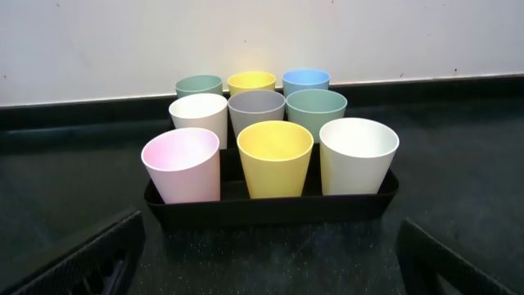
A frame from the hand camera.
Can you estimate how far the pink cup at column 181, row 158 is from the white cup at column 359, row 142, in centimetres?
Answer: Around 19.8 cm.
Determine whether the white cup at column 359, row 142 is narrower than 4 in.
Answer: Yes
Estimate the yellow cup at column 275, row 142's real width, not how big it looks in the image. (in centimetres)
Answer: Around 6.5 cm, I'd say.
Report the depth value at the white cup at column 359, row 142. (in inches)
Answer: Roughly 11.6 in from the viewpoint.
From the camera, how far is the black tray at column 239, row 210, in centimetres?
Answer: Roughly 26.7 cm.
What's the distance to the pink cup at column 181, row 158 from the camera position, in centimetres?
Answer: Close to 29.6 cm.
